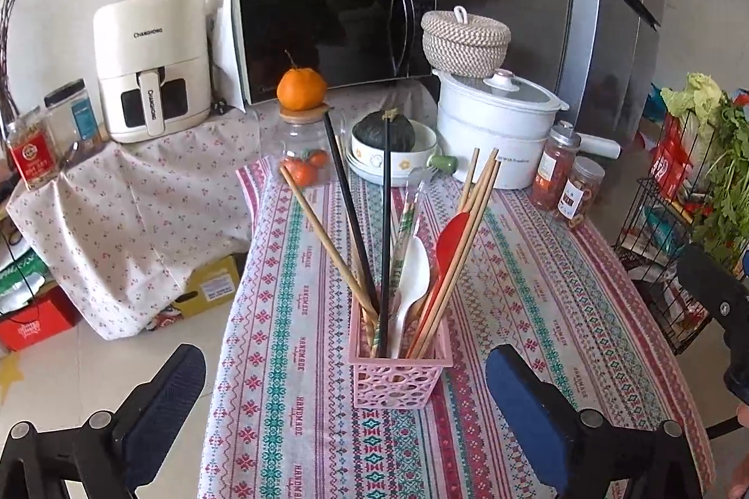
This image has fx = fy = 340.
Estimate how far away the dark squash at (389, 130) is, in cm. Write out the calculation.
Real size ≈ 10.6 cm
Edges: (352, 130), (414, 130)
Apparent size = 414 − 352 = 62 px
Distance from the camera = focal length × real size ÷ apparent size = 340 × 10.6 ÷ 62 = 58.1 cm
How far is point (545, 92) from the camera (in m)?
0.507
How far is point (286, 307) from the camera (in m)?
0.388
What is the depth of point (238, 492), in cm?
22.9
